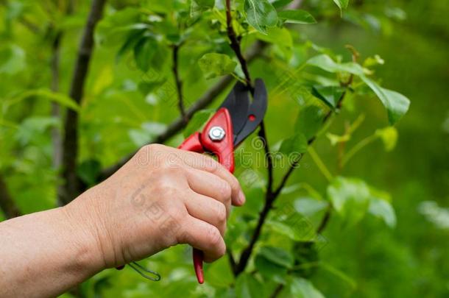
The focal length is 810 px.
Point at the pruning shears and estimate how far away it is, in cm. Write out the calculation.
Position in the image: (228, 135)
Edge pixels: (197, 279), (257, 79)
Size in the image = √((257 - 197)² + (279 - 79)²) = 209 px
True size ≈ 19.0 cm
Depth = focal length × true size / size in the image = 810 × 19.0 / 209 = 73.6 cm
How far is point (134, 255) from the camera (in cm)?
64.8
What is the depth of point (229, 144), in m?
0.727
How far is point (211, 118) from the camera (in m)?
0.741
